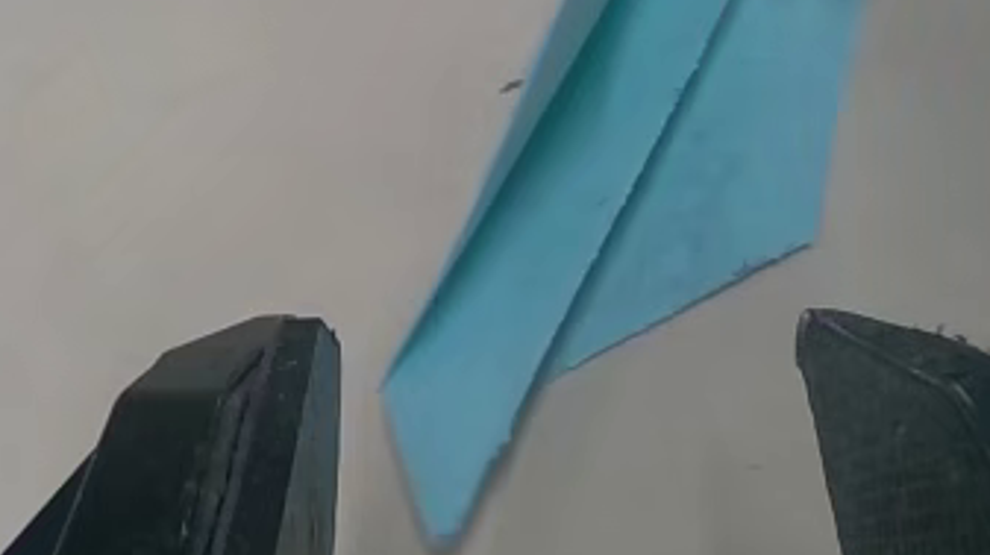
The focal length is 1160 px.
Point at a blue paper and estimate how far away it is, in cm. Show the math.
Pixel: (732, 192)
Opposite edges: (659, 144), (816, 226)
Apparent span = √((816 - 659)² + (226 - 144)²) = 177 px
Real span ≈ 2.9 cm
Depth = focal length · real span / apparent span = 1160 · 2.9 / 177 = 19.0 cm
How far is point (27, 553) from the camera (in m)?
0.065
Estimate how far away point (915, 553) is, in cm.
7.8
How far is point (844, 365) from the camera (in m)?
0.092
